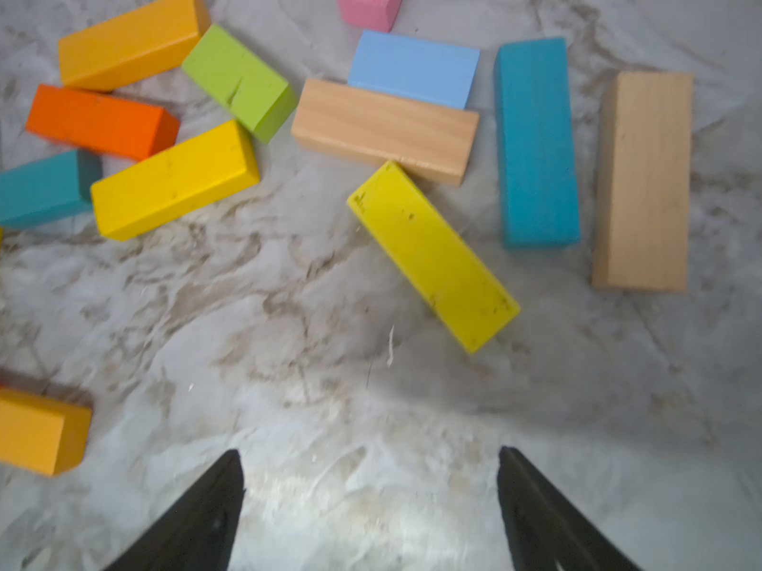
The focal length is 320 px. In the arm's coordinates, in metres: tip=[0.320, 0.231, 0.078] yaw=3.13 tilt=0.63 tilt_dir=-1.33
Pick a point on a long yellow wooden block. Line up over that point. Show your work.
Long yellow wooden block: at (450, 276)
Going straight down, the gripper lands at: (396, 416)
Offset right in the picture ≈ 0.025 m
Offset up in the picture ≈ 0.060 m
Picture right, in the arm's axes = (cos(yaw), sin(yaw)) = (cos(3.13), sin(3.13)) = (-1.000, 0.012)
Picture up, in the arm's axes = (-sin(yaw), cos(yaw)) = (-0.012, -1.000)
Move = offset right · picture right + offset up · picture up = 0.025 · (-1.000, 0.012) + 0.060 · (-0.012, -1.000) = (-0.026, -0.060) m
New position = tip + move = (0.320, 0.231) + (-0.026, -0.060) = (0.294, 0.171) m
Distance to move = √((-0.026)² + (-0.060)²) = 0.065 m
Lined up already (within 0.02 m)? 0.065 ≥ 0.02, so no
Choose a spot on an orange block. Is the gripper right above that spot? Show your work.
Orange block: at (104, 123)
Going straight down, the gripper lands at: (396, 416)
Offset right in the picture ≈ -0.165 m
Offset up in the picture ≈ 0.144 m
Picture right, in the arm's axes = (cos(yaw), sin(yaw)) = (cos(3.13), sin(3.13)) = (-1.000, 0.012)
Picture up, in the arm's axes = (-sin(yaw), cos(yaw)) = (-0.012, -1.000)
Move = offset right · picture right + offset up · picture up = -0.165 · (-1.000, 0.012) + 0.144 · (-0.012, -1.000) = (0.163, -0.146) m
New position = tip + move = (0.320, 0.231) + (0.163, -0.146) = (0.483, 0.085) m
Distance to move = √(0.163² + (-0.146)²) = 0.219 m
Lined up (within 0.02 m)? 0.219 ≥ 0.02, so no
